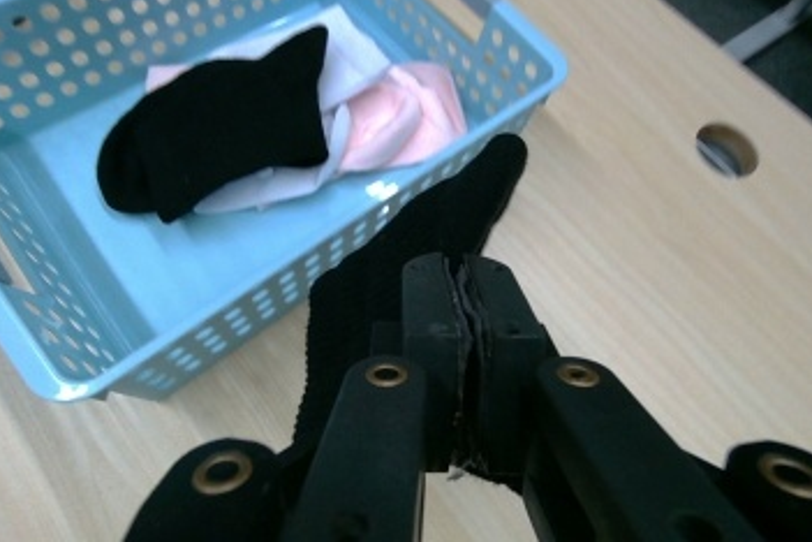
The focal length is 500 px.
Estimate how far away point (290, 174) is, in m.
0.30
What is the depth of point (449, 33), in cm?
32.8
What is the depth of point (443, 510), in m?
0.26
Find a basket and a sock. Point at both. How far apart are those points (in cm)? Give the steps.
Basket: pixel (119, 299), depth ~ 28.2 cm
Sock: pixel (227, 123), depth ~ 29.0 cm
Offset in the image plane ~ 11.7 cm
Depth offset = 29.0 - 28.2 = 0.8 cm
Total distance = sqrt(offset in the image plane**2 + depth offset**2) = sqrt(11.7**2 + 0.8**2) = 11.7 cm
